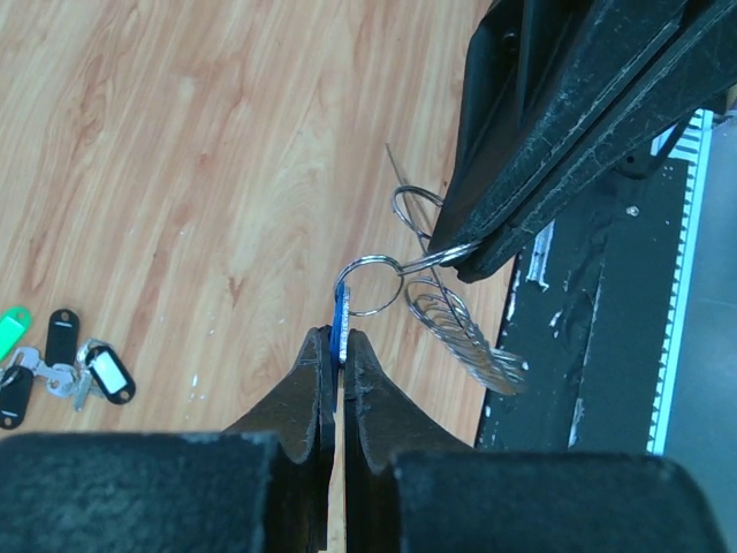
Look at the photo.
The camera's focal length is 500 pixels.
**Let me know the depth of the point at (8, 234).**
15.0 inches

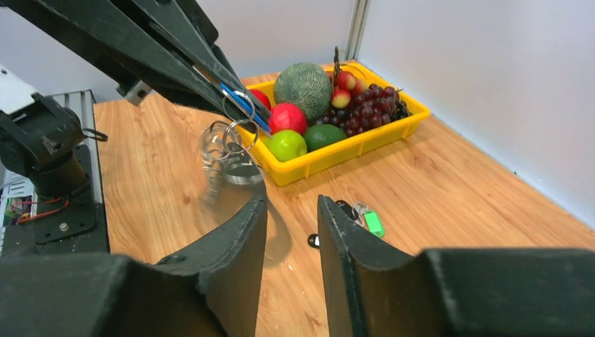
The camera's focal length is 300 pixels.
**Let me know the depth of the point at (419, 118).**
23.7 inches

